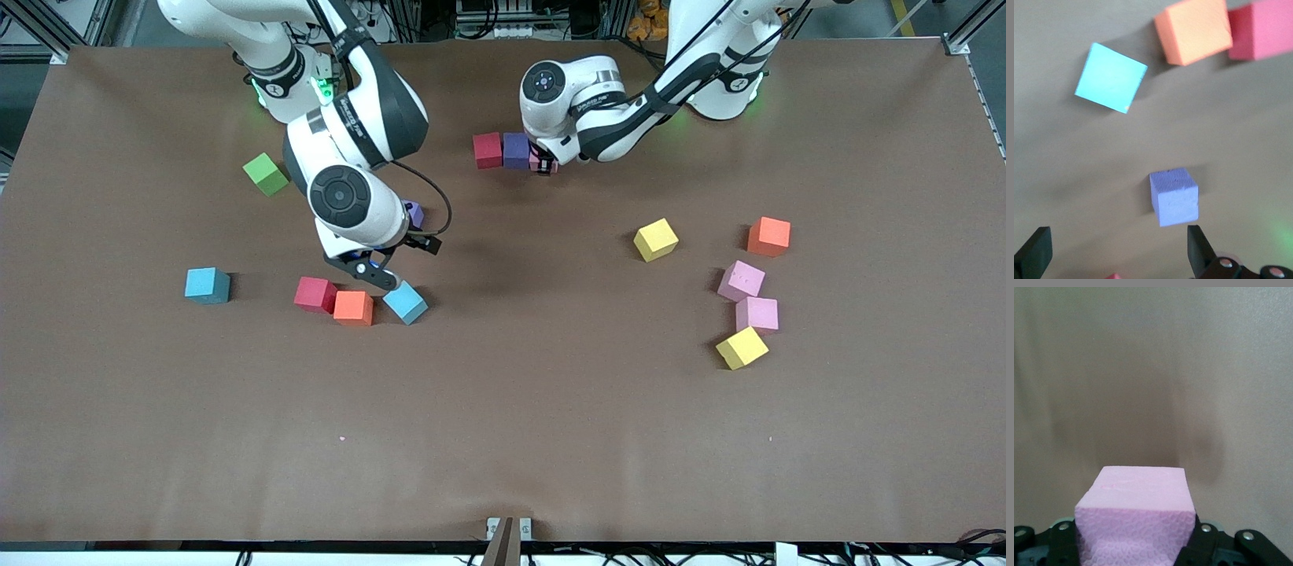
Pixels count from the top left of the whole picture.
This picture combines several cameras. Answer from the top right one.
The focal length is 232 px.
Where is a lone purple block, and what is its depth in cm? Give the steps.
Location: (1174, 196)
Opposite edges: (1170, 170), (1180, 224)
Size in pixels = √((1180 − 1170)² + (224 − 170)²) = 55 px
Actual size ≈ 8.2 cm
Distance from the camera = focal length × actual size ÷ size in pixels = 232 × 8.2 ÷ 55 = 34.6 cm
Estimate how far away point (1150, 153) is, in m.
0.356
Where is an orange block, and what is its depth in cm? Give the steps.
Location: (1193, 32)
Opposite edges: (1160, 41), (1228, 17)
Size in pixels = √((1228 − 1160)² + (41 − 17)²) = 72 px
Actual size ≈ 8.1 cm
Distance from the camera = focal length × actual size ÷ size in pixels = 232 × 8.1 ÷ 72 = 26.1 cm
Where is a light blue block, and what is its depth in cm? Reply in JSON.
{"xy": [1111, 77], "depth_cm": 24.9}
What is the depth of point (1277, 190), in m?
0.418
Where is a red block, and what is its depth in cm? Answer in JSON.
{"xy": [1268, 29], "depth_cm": 24.9}
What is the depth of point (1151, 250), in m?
0.435
